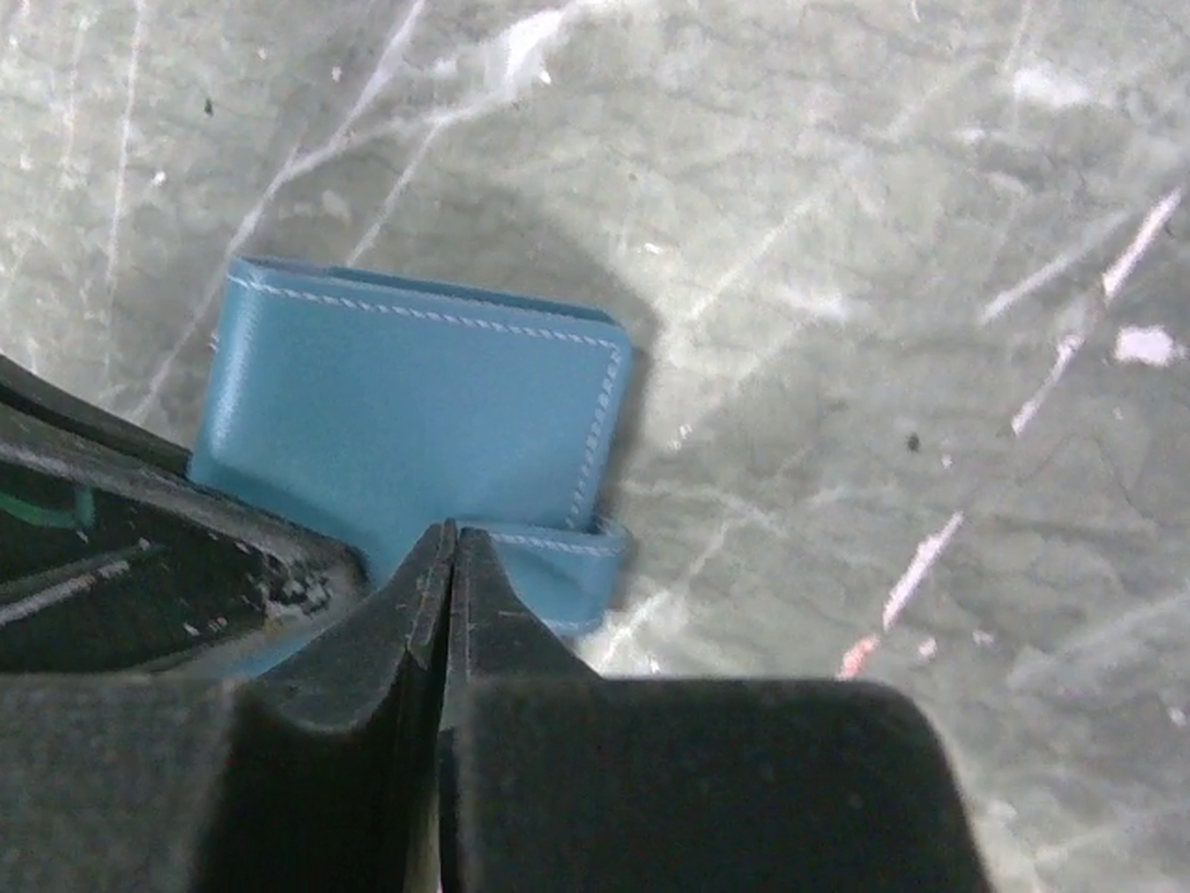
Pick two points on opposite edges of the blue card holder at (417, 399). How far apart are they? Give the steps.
True span ~ 7.4 cm
Opposite edges: (207, 397), (601, 477)
Apparent span = sqrt((601 - 207)**2 + (477 - 397)**2) = 402 px
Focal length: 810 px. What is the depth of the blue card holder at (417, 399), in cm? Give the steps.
Distance = focal length * true span / apparent span = 810 * 7.4 / 402 = 14.9 cm
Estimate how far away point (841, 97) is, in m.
0.138
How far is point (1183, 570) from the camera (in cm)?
12.7
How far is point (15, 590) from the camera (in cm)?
13.0
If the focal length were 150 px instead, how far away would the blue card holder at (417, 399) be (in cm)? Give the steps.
Distance = focal length * true span / apparent span = 150 * 7.4 / 402 = 2.8 cm
